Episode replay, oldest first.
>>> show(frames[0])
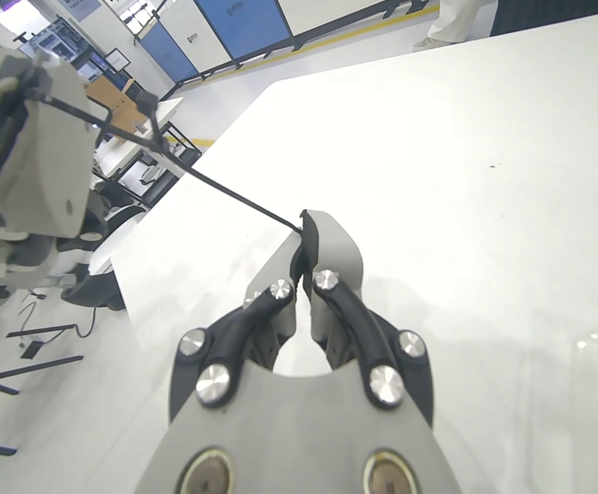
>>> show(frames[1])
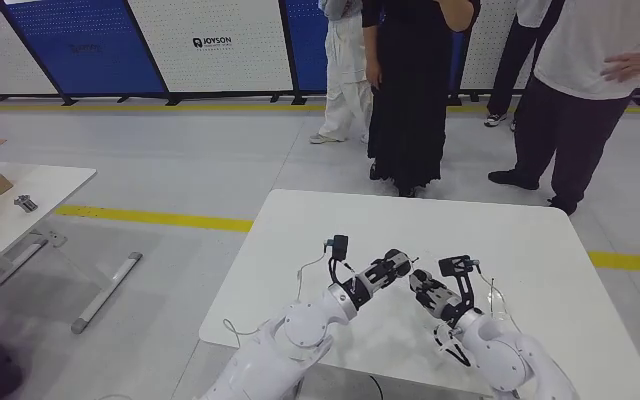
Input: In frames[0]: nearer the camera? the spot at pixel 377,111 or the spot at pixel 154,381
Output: the spot at pixel 154,381
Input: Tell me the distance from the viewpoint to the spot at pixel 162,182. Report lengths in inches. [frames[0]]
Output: 72.8 inches
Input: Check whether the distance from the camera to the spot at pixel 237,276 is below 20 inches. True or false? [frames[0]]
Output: true
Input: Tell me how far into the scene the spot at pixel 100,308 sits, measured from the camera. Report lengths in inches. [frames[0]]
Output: 72.9 inches
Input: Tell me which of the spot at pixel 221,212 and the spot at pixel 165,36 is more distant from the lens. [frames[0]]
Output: the spot at pixel 165,36
